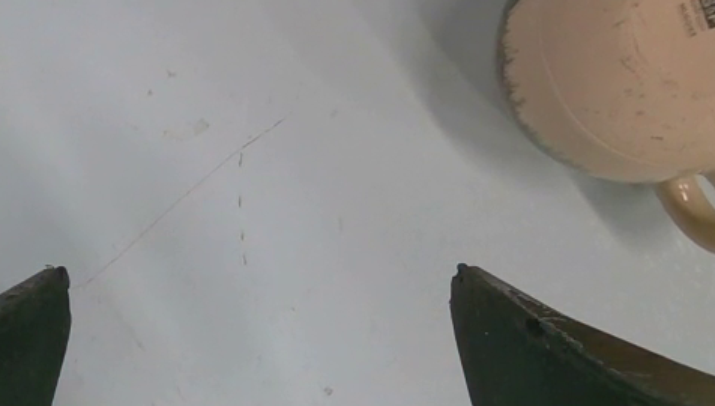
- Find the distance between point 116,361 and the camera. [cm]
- 29.7 cm
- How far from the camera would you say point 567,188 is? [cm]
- 30.2 cm
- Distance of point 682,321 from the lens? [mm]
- 308 mm
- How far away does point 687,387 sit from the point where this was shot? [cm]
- 8.6 cm
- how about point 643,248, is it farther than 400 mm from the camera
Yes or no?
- no
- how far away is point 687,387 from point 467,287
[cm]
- 6.1 cm
